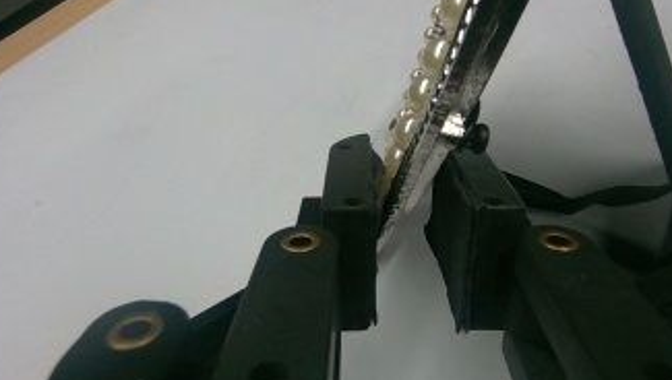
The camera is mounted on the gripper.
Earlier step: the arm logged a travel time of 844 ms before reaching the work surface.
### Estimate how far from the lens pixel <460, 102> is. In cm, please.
Pixel <460, 102> sits about 7.9 centimeters away.

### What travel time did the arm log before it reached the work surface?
844 ms

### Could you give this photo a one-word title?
Pearls

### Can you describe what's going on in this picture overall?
A black two-fingered gripper reaches over a plain white surface, with a slim decorated item between its fingertips. Some dark strap-like material lies on the right, and a strip of brown shows in the top left corner.

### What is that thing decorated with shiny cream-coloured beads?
I can't tell for certain, but it's a slim dark item edged with pearl-like beads and a row of small sparkly stones.

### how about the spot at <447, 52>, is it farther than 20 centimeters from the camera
no

